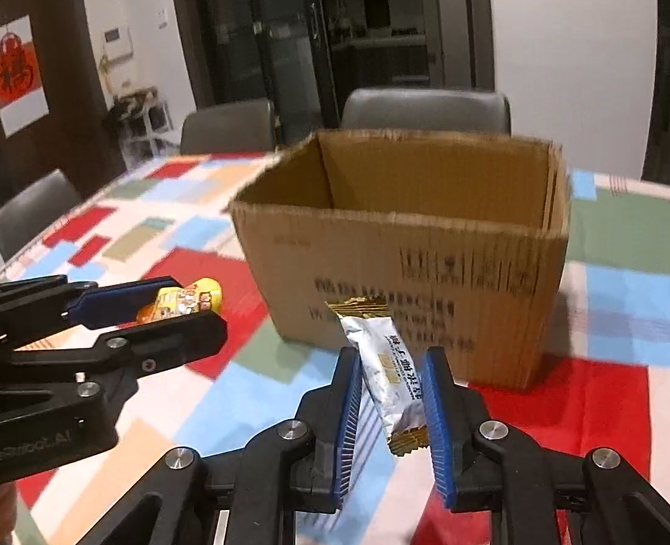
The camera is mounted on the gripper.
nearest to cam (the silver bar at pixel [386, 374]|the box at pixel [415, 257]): the silver bar
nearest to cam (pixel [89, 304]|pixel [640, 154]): pixel [89, 304]
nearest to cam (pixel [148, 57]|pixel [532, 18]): pixel [532, 18]
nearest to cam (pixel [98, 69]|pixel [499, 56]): pixel [499, 56]
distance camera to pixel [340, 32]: 3.303 m
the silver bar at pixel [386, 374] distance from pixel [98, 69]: 2.539 m
